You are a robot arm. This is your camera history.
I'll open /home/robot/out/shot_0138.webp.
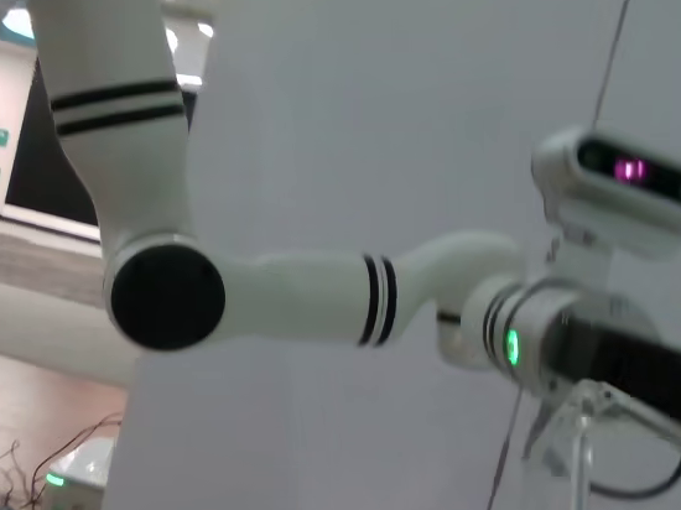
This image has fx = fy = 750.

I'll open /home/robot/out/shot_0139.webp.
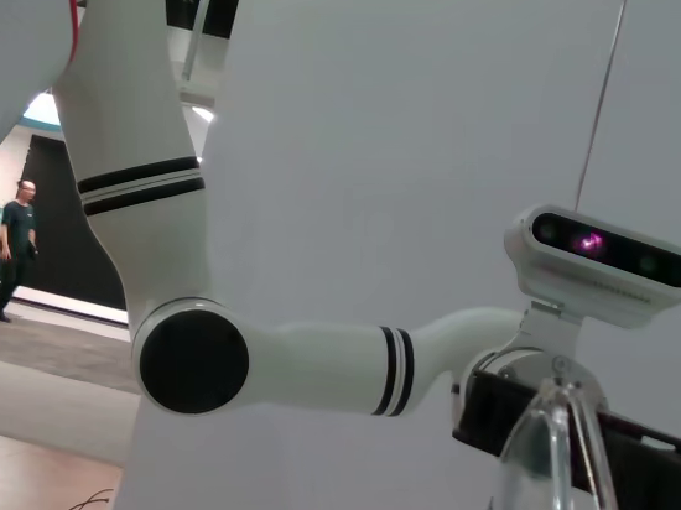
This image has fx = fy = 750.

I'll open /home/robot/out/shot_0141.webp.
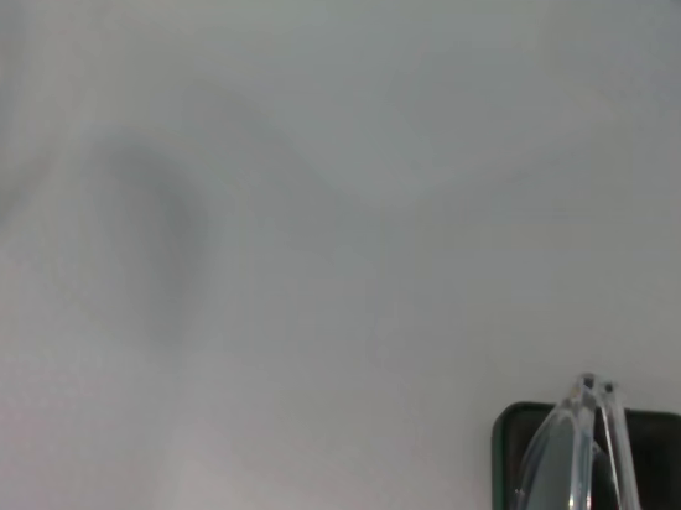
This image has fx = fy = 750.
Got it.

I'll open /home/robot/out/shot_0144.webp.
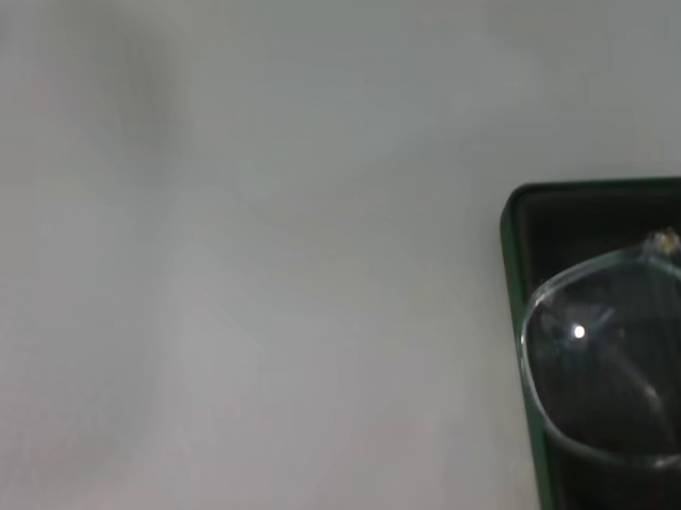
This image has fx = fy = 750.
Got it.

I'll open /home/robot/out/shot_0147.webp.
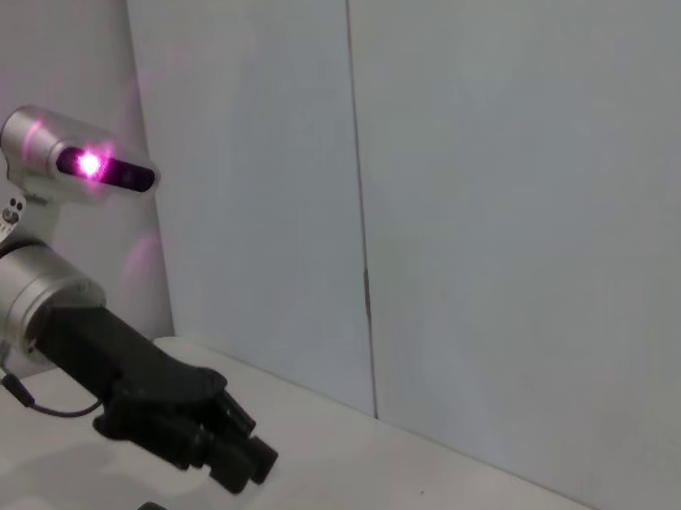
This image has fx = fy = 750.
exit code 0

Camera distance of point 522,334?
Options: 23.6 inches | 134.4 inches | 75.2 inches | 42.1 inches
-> 23.6 inches
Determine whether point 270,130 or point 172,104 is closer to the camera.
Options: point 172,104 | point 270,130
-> point 270,130
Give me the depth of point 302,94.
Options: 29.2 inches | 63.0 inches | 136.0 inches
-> 29.2 inches
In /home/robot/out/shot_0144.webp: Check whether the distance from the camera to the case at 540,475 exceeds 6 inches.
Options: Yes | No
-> Yes
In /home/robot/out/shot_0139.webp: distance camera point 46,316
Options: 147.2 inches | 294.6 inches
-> 147.2 inches
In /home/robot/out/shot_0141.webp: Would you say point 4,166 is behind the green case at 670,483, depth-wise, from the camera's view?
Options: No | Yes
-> Yes
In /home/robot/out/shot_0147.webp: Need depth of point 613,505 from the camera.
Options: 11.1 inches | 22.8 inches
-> 22.8 inches
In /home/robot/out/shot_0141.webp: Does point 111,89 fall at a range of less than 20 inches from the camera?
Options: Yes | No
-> Yes
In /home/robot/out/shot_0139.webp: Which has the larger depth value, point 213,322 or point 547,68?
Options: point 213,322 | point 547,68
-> point 547,68
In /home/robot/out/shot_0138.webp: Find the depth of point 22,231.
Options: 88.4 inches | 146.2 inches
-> 146.2 inches
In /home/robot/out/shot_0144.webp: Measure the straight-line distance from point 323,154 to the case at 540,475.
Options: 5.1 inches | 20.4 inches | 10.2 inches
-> 5.1 inches
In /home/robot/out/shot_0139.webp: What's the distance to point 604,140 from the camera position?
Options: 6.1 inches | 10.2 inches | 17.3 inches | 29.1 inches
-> 29.1 inches
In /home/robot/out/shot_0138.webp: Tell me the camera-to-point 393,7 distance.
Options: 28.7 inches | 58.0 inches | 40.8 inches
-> 28.7 inches
